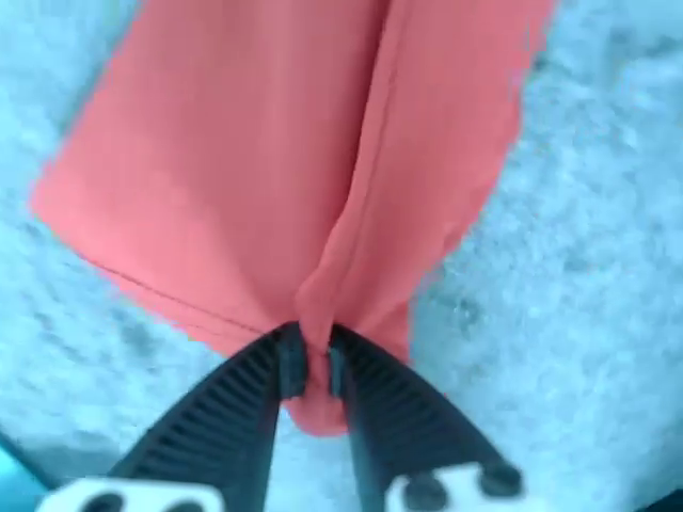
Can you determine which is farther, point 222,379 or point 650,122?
point 650,122

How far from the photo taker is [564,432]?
22.4cm

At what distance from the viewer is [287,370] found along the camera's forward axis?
118mm

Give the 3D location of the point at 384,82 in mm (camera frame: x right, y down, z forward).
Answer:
(14, -53, 147)

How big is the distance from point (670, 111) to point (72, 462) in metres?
0.287

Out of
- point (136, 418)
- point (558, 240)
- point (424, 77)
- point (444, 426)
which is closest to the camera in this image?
point (444, 426)

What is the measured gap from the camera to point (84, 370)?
206 mm

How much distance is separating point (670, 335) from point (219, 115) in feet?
0.655

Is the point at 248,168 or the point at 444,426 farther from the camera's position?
the point at 248,168

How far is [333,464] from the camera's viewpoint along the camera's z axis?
0.756 feet

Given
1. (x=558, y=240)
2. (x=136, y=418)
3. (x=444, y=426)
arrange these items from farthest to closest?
(x=136, y=418) → (x=558, y=240) → (x=444, y=426)

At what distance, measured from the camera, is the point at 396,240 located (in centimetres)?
16.5

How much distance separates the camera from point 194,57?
0.146 metres

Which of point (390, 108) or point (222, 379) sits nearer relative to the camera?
point (222, 379)

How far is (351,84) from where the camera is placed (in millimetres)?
148

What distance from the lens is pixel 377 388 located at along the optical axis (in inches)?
4.11

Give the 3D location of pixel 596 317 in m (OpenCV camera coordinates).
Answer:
(0.105, 0.025, 0.199)

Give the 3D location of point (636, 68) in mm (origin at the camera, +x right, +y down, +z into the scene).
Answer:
(97, -62, 159)

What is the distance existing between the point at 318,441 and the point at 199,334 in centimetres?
8.0

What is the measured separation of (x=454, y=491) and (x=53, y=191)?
0.160 metres

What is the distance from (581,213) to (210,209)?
135 millimetres

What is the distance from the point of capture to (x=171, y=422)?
3.57 inches

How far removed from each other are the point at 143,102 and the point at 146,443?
4.26 inches
